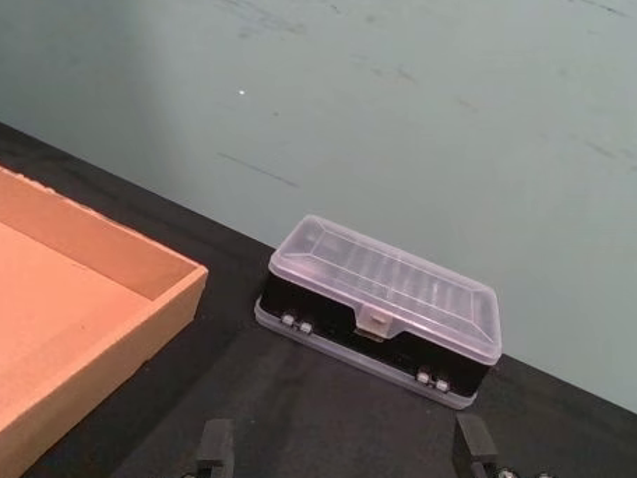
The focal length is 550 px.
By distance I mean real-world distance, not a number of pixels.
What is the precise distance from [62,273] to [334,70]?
431 millimetres

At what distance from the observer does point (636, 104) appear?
0.576m

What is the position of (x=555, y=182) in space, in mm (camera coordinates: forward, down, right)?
(628, -64, 267)

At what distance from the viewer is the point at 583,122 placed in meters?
0.598

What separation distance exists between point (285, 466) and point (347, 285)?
11.8 centimetres

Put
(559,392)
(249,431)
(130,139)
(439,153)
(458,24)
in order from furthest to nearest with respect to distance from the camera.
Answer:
1. (130,139)
2. (439,153)
3. (458,24)
4. (559,392)
5. (249,431)

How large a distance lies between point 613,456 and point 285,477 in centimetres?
24.2

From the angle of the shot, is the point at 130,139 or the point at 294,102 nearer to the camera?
the point at 294,102

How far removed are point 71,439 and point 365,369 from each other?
0.185 m

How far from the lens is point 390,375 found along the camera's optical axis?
14.23 inches

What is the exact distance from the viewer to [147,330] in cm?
28.0

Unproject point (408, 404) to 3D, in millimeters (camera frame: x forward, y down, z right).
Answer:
(350, 105, 57)

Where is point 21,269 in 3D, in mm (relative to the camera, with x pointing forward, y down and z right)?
(333, 19, -183)

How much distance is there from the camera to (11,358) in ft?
0.895

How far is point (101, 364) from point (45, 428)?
1.35 inches

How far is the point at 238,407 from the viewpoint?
11.95 inches

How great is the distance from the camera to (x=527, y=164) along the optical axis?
0.631m

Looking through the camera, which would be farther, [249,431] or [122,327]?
[249,431]

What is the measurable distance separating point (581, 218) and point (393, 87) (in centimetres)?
26.3

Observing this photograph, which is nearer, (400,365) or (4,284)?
(4,284)

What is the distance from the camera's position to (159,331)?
301 mm

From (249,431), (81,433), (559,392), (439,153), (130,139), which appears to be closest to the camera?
(81,433)

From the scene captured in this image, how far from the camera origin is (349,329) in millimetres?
359
